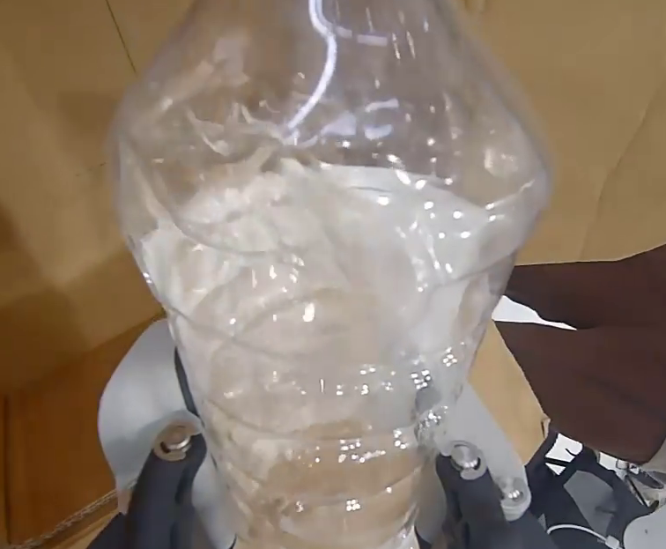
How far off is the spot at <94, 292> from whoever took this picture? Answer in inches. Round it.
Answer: 11in
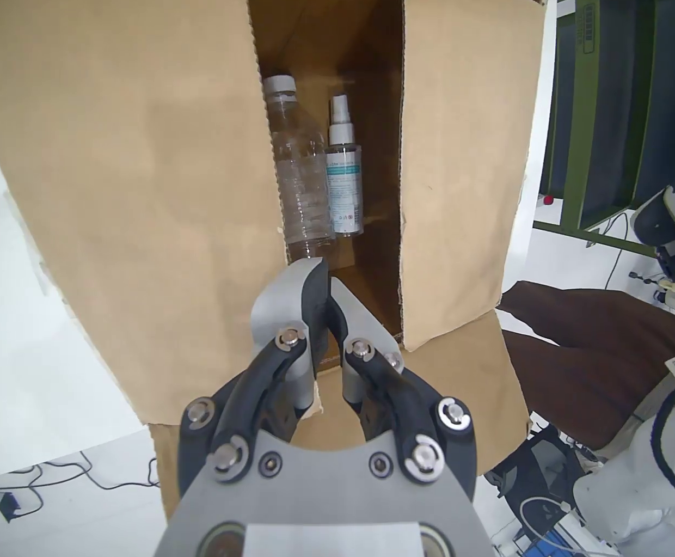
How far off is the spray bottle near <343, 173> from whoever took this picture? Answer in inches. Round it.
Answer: 11in
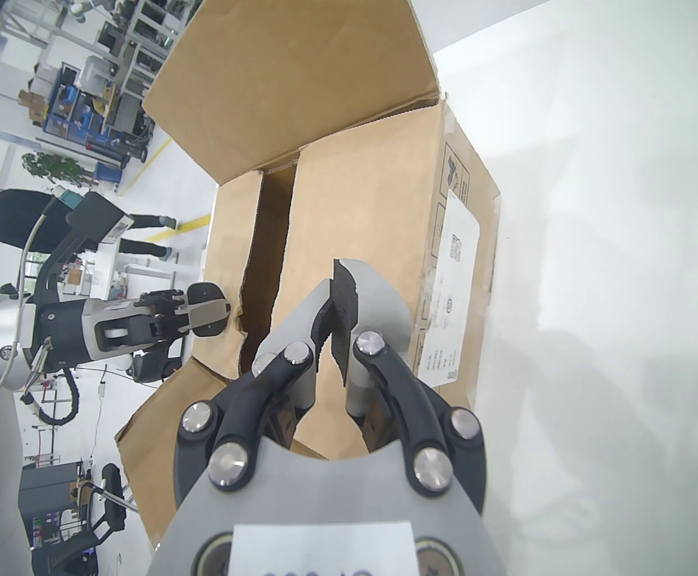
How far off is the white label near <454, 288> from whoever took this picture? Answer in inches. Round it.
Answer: 7in
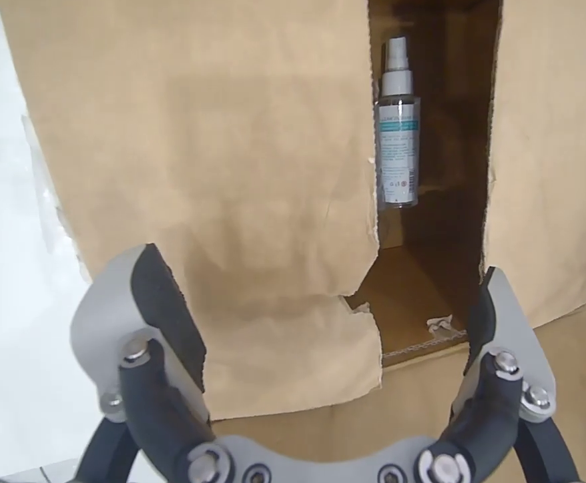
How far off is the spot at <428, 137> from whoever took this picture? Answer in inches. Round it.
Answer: 12in
